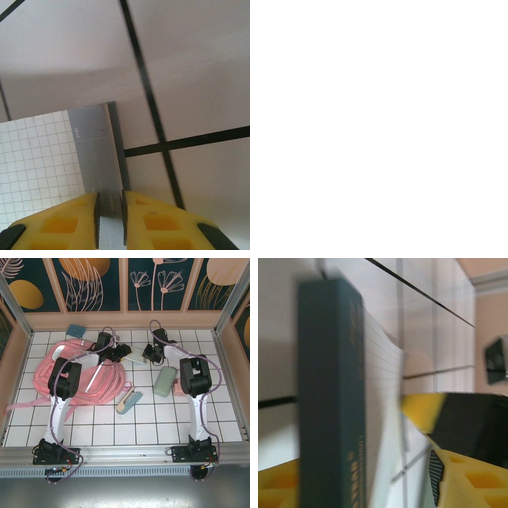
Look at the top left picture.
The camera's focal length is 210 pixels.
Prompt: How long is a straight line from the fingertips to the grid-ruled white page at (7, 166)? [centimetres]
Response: 7.0

